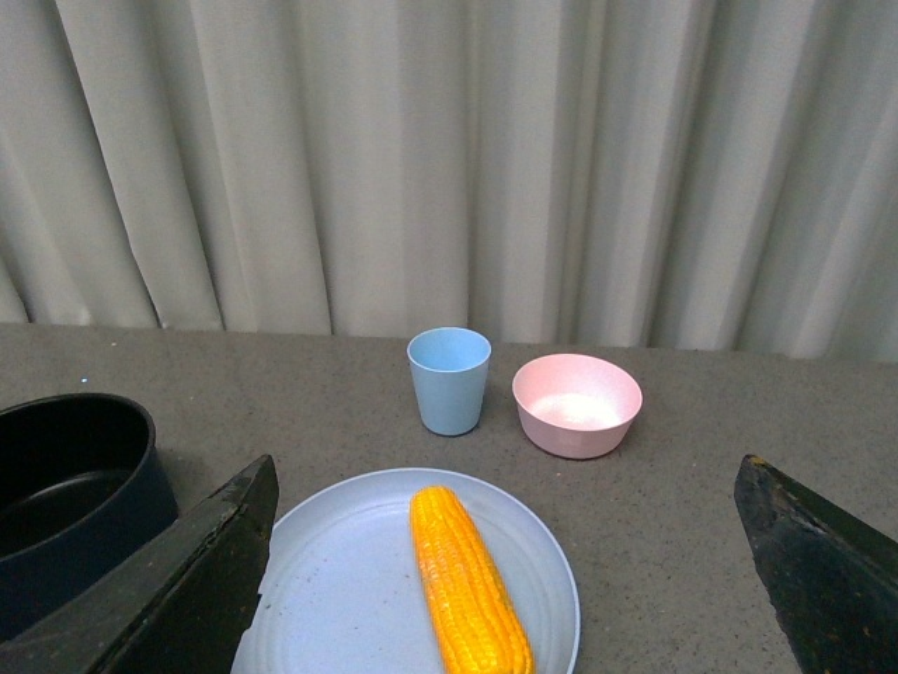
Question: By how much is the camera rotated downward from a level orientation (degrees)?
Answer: 30 deg

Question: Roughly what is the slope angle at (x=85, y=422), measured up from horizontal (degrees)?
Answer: 88 deg

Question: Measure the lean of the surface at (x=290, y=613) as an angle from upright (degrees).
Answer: 84 deg

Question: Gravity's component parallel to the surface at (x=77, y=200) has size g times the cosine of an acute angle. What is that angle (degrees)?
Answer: 6 deg

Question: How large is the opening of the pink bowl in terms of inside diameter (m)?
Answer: 0.11 metres

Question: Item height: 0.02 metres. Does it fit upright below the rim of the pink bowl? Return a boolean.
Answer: True

